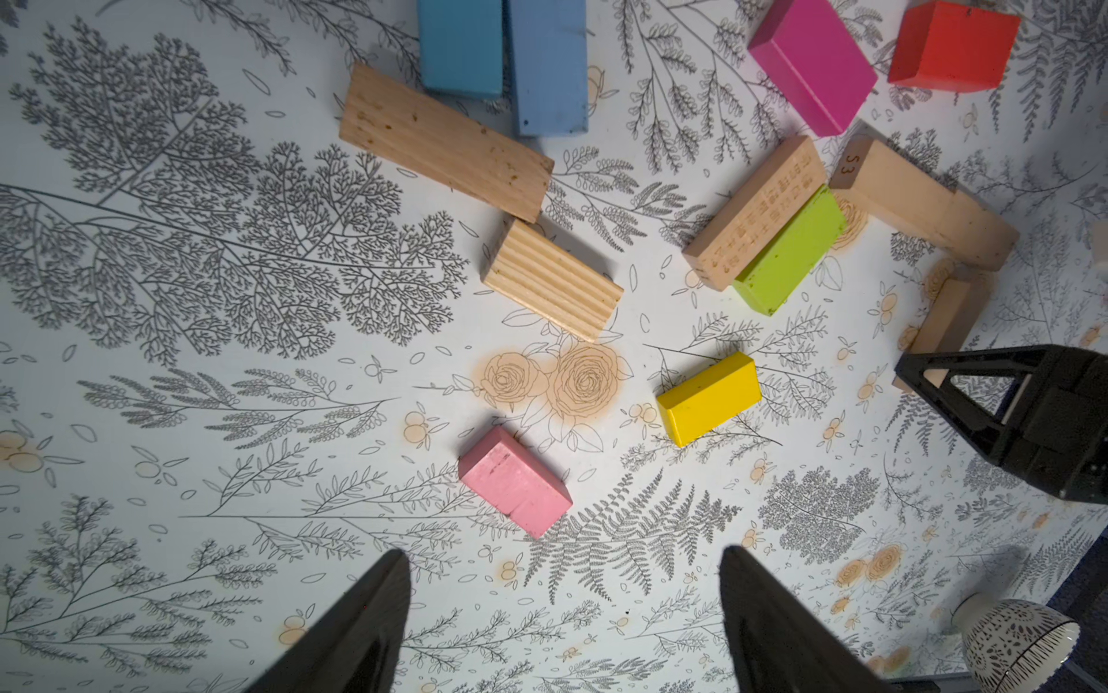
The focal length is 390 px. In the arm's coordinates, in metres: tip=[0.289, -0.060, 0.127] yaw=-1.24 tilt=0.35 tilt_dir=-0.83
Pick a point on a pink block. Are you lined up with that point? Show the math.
Pink block: pixel (805, 51)
Where the gripper would land: (490, 379)
Offset right in the image ~ 0.142 m
Offset up in the image ~ 0.135 m
Image right, in the arm's axes = (cos(yaw), sin(yaw)) = (cos(-1.24), sin(-1.24)) = (0.325, -0.946)
Image up, in the arm's axes = (-sin(yaw), cos(yaw)) = (0.946, 0.325)
Move = offset right * image right + offset up * image up = 0.142 * (0.325, -0.946) + 0.135 * (0.946, 0.325) = (0.174, -0.090) m
Target = tip + move = (0.289, -0.060) + (0.174, -0.090) = (0.463, -0.150) m
Length of the move = sqrt(0.174**2 + (-0.090)**2) = 0.196 m
Lined up (within 0.02 m)? 0.196 >= 0.02, so no
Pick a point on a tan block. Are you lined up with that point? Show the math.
Tan block: pixel (398, 123)
Where the gripper would land: (490, 379)
Offset right in the image ~ -0.028 m
Offset up in the image ~ 0.103 m
Image right, in the arm's axes = (cos(yaw), sin(yaw)) = (cos(-1.24), sin(-1.24)) = (0.325, -0.946)
Image up, in the arm's axes = (-sin(yaw), cos(yaw)) = (0.946, 0.325)
Move = offset right * image right + offset up * image up = -0.028 * (0.325, -0.946) + 0.103 * (0.946, 0.325) = (0.088, 0.060) m
Target = tip + move = (0.289, -0.060) + (0.088, 0.060) = (0.377, 0.000) m
Length of the move = sqrt(0.088**2 + 0.060**2) = 0.107 m
Lined up (within 0.02 m)? 0.107 >= 0.02, so no
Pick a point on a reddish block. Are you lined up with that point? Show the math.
Reddish block: pixel (955, 41)
Where the gripper would land: (490, 379)
Offset right in the image ~ 0.230 m
Offset up in the image ~ 0.146 m
Image right, in the arm's axes = (cos(yaw), sin(yaw)) = (cos(-1.24), sin(-1.24)) = (0.325, -0.946)
Image up, in the arm's axes = (-sin(yaw), cos(yaw)) = (0.946, 0.325)
Move = offset right * image right + offset up * image up = 0.230 * (0.325, -0.946) + 0.146 * (0.946, 0.325) = (0.213, -0.170) m
Target = tip + move = (0.289, -0.060) + (0.213, -0.170) = (0.502, -0.230) m
Length of the move = sqrt(0.213**2 + (-0.170)**2) = 0.273 m
Lined up (within 0.02 m)? 0.273 >= 0.02, so no
